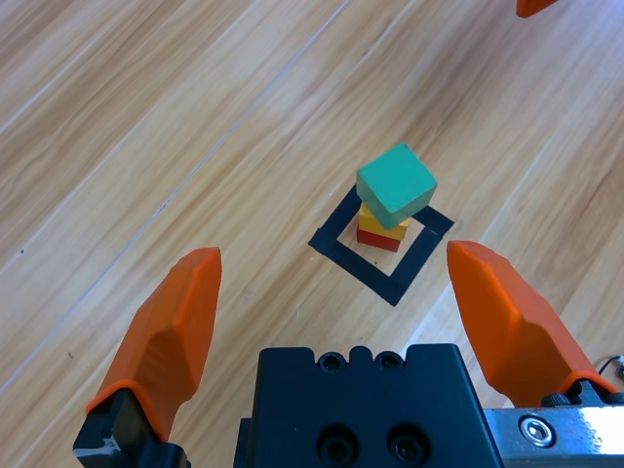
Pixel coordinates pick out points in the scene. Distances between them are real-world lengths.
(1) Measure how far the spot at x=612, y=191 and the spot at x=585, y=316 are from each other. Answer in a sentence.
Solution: A straight line from the spot at x=612, y=191 to the spot at x=585, y=316 would be 12.6 centimeters long.
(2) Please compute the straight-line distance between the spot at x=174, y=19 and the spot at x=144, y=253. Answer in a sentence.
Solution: The straight-line distance between the spot at x=174, y=19 and the spot at x=144, y=253 is 31.3 centimeters.
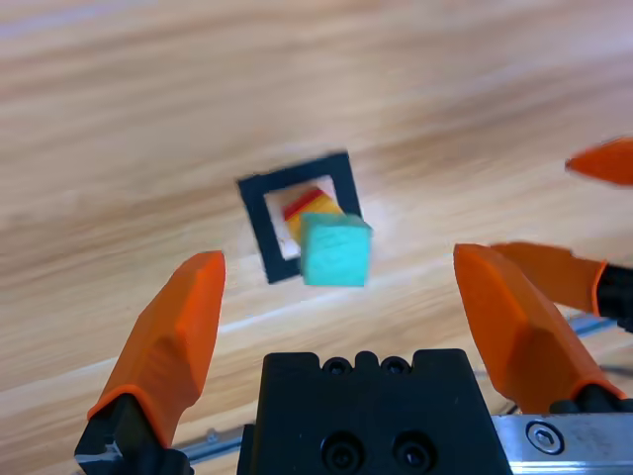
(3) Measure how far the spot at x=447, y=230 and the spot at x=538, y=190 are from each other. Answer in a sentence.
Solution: A straight line from the spot at x=447, y=230 to the spot at x=538, y=190 would be 10.1 centimeters long.
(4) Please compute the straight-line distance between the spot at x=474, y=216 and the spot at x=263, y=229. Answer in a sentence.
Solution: The straight-line distance between the spot at x=474, y=216 and the spot at x=263, y=229 is 20.6 centimeters.
